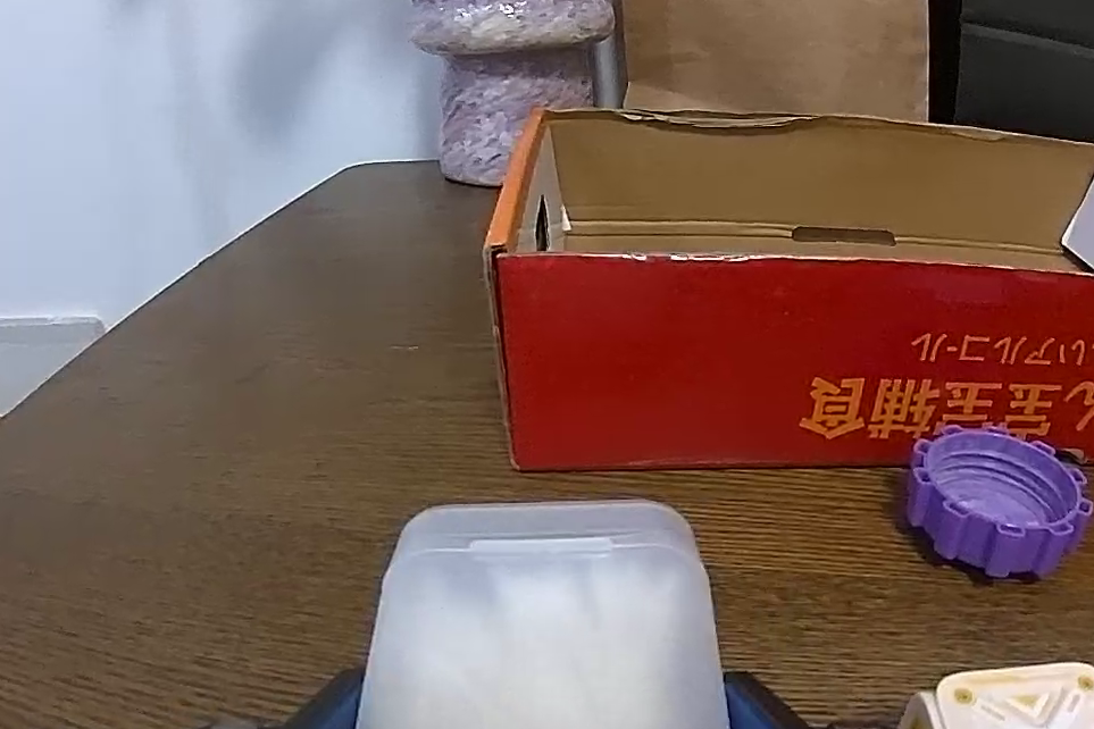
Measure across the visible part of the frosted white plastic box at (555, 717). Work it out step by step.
True size ≈ 5.6 cm
Opposite edges: (359, 716), (726, 719)
Size in pixels = √((726 - 359)² + (719 - 716)²) = 367 px
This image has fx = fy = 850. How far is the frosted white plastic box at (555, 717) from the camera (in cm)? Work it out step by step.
Depth = focal length · true size / size in pixels = 850 · 5.6 / 367 = 13.0 cm
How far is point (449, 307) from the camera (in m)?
0.37
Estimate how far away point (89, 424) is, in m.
0.30
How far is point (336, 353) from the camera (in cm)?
33.9
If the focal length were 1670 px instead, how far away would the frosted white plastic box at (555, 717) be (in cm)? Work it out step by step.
Depth = focal length · true size / size in pixels = 1670 · 5.6 / 367 = 25.5 cm
